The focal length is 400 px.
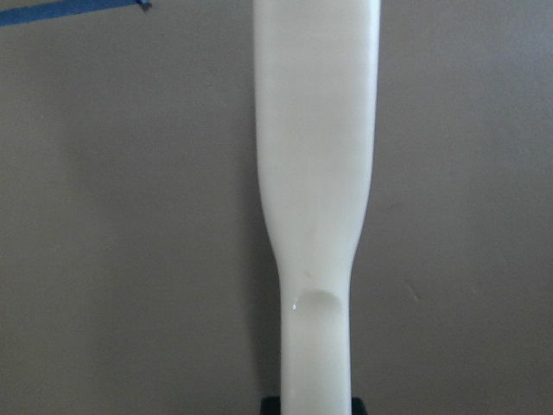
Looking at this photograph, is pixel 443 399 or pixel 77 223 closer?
pixel 77 223

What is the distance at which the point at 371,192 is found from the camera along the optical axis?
0.957ft

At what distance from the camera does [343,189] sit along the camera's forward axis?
11.9 centimetres

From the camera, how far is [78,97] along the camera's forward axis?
0.28 m

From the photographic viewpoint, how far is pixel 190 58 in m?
0.28

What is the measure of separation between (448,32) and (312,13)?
0.693 ft

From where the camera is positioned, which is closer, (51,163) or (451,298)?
(51,163)

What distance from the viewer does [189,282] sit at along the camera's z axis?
0.960 feet

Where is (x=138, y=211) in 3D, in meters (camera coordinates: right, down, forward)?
(-0.099, 0.004, 0.286)

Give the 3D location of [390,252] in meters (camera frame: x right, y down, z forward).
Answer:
(0.084, 0.034, 0.297)

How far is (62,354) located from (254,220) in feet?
0.57

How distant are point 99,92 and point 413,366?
0.30 m

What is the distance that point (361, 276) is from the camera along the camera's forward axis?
0.30 m

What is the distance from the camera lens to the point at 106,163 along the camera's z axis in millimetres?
281

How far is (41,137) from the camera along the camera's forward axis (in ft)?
0.91

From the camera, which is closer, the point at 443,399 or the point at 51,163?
the point at 51,163

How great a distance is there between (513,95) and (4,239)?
1.245ft

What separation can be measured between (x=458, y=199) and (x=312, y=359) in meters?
0.22

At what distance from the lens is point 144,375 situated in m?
0.30

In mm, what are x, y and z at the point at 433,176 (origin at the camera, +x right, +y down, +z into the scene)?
(114, -22, 292)

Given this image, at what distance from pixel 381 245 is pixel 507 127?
0.411ft
